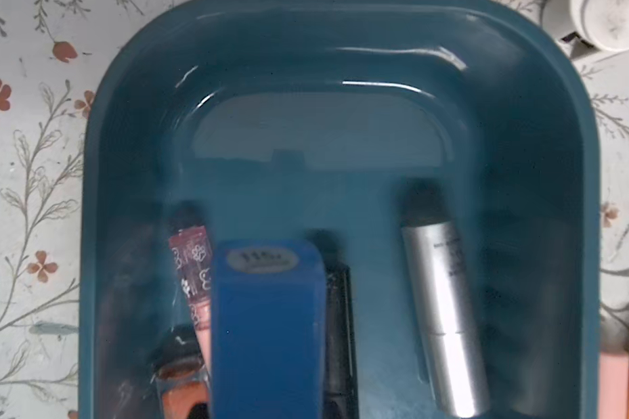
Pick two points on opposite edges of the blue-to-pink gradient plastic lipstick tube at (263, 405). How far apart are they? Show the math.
Real size ≈ 1.9 cm
Edges: (210, 405), (323, 407)
Size in pixels = √((323 - 210)² + (407 - 405)²) = 113 px
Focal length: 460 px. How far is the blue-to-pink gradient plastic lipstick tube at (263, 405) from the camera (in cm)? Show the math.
Distance = focal length · real size / size in pixels = 460 · 1.9 / 113 = 7.7 cm
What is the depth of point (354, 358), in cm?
19.6
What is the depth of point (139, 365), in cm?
19.0
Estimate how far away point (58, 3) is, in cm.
21.7
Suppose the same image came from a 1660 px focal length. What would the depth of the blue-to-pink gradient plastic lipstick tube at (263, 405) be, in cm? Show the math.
Distance = focal length · real size / size in pixels = 1660 · 1.9 / 113 = 27.9 cm
